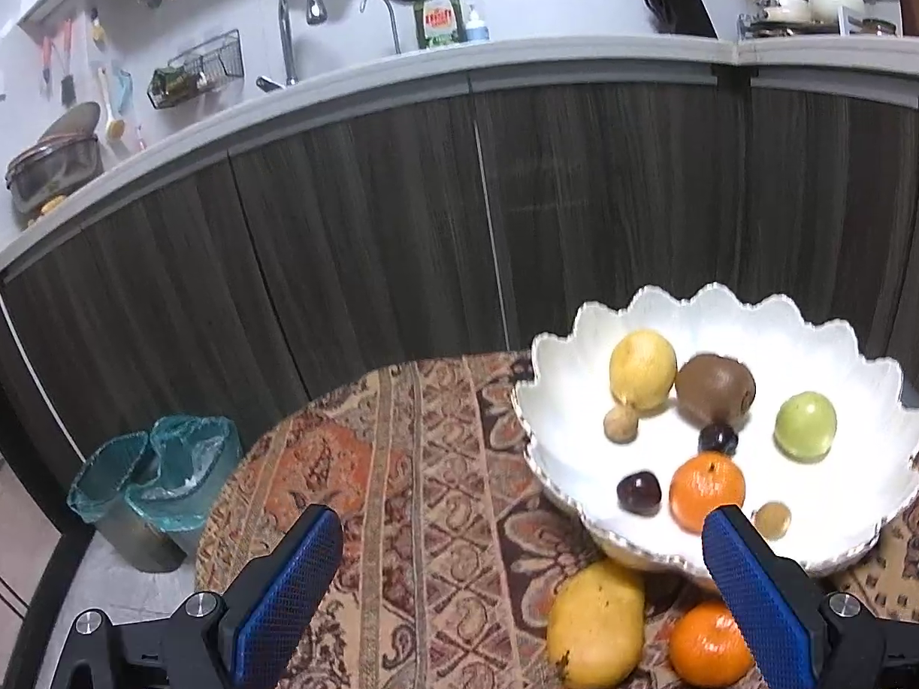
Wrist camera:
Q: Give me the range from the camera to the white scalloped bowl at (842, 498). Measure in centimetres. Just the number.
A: 24.8
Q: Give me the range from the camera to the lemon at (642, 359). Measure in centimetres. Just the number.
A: 33.1
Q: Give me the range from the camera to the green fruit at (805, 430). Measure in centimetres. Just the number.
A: 27.2
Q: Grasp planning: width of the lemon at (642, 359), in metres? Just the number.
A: 0.052
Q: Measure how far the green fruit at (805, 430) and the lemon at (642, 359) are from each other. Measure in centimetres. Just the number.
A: 13.0
